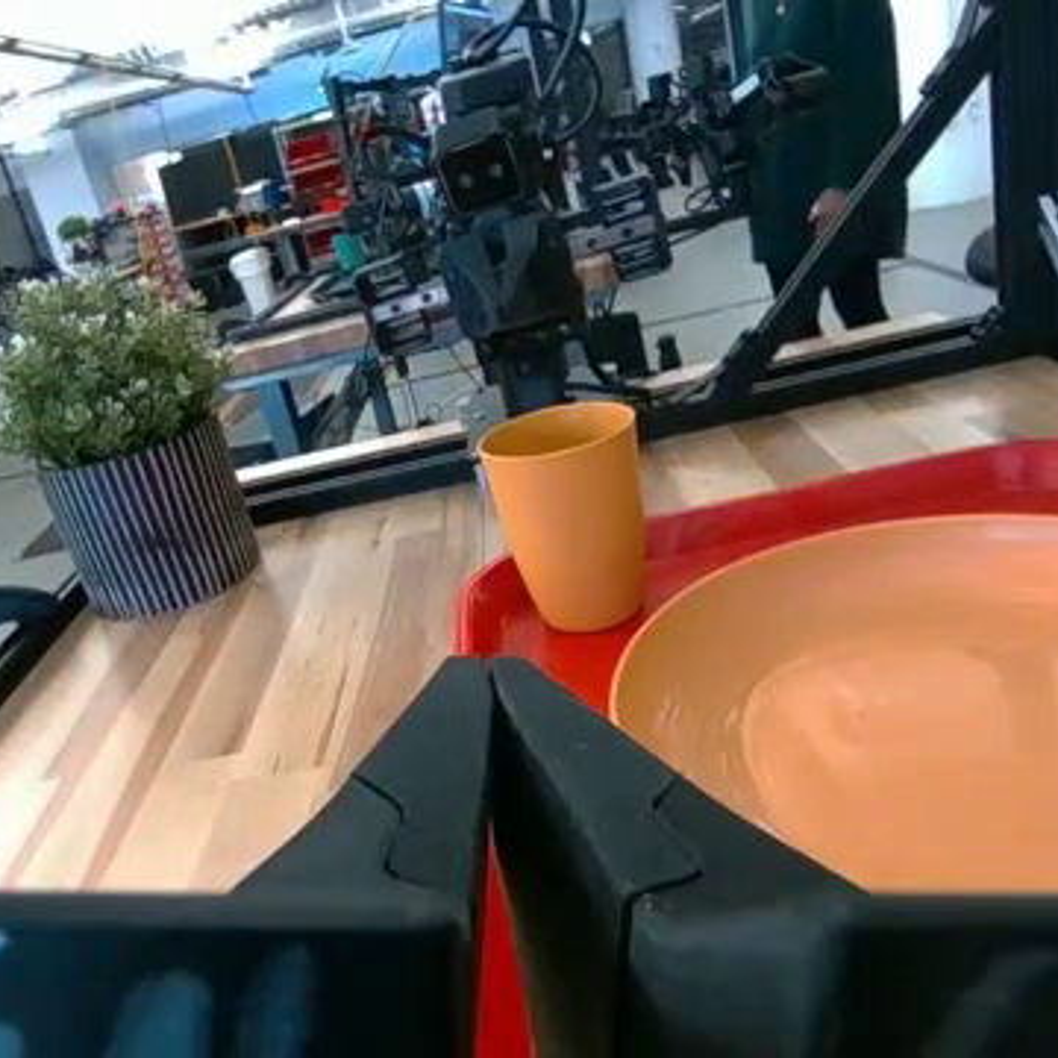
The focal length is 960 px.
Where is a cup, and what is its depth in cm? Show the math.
Pixel: (568, 512)
Edges: (553, 407), (579, 629)
Apparent span = √((579 - 553)² + (629 - 407)²) = 224 px
True span ≈ 11.6 cm
Distance from the camera = focal length · true span / apparent span = 960 · 11.6 / 224 = 49.7 cm
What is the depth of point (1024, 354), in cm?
69.4
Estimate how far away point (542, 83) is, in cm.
64.8
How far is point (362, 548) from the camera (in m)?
0.69
